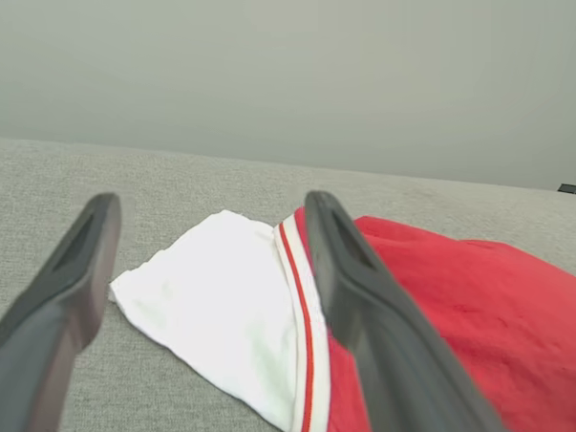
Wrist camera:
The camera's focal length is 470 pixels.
**Along the viewing direction, how far away is the point at (278, 136)?**
71.5 cm

**How far does the camera sit from the point at (315, 431)?**
23.2 cm

**What margin of depth does the point at (392, 73) have over the point at (383, 207)?**
23.4 cm

**Given 30 cm, is the point at (149, 90) nearer the camera than that?**
no

**Out of the point at (212, 167) and the point at (507, 70), which is closer in?**
the point at (212, 167)

**Checking: how far is the point at (278, 136) from the point at (383, 207)?**
29.8 cm

